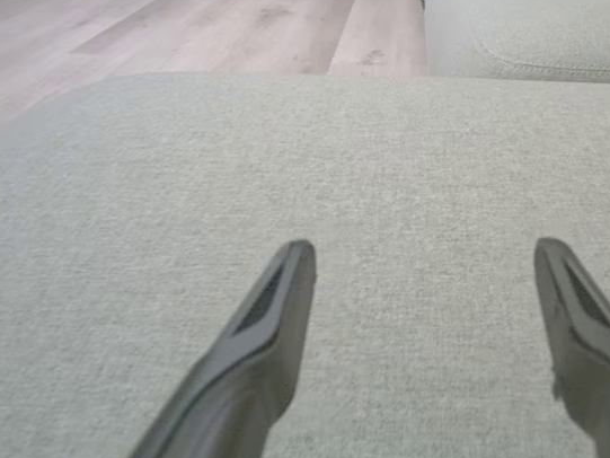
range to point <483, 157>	29 cm
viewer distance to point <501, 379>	18 cm
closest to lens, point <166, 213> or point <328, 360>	point <328, 360>
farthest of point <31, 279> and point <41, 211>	point <41, 211>
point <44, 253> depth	26 cm
